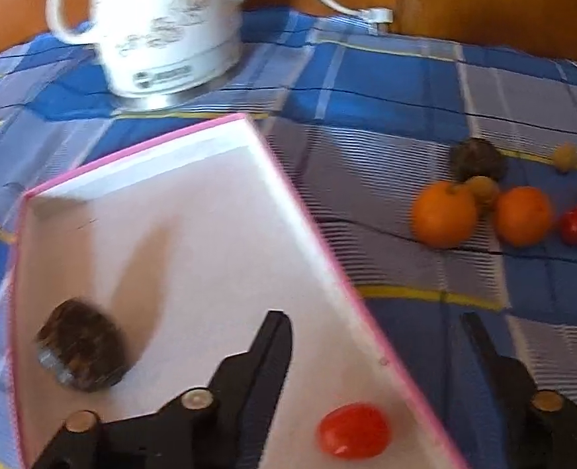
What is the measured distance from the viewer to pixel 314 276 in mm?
228

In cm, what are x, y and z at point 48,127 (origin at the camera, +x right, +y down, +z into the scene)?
(-26.3, -10.6, 37.1)

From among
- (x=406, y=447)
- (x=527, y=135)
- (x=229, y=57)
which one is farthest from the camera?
(x=229, y=57)

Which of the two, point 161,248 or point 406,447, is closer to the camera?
point 406,447

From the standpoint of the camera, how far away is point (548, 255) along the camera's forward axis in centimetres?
22.9

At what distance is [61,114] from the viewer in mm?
383

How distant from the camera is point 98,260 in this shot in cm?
25.2

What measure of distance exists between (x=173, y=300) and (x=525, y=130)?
1.050ft

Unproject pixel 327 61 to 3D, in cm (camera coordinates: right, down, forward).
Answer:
(3.5, -17.6, 39.0)

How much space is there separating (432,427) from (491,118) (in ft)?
0.949

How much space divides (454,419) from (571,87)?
0.401m

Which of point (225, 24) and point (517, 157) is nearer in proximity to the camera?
point (517, 157)

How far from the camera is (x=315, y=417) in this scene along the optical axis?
17.8cm

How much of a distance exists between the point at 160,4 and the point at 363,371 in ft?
1.049

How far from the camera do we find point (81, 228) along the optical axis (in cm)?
27.2

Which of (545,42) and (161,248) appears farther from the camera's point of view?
(545,42)

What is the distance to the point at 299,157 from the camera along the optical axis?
295mm

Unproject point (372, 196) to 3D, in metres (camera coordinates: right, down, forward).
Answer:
(0.057, -0.026, 0.270)

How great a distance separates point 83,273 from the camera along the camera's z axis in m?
0.246

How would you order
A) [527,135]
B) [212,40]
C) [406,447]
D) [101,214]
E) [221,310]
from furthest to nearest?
[212,40] > [527,135] > [101,214] > [221,310] > [406,447]

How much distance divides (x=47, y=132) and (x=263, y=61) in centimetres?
24.4

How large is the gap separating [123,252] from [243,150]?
0.117m

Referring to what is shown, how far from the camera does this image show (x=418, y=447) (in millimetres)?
160
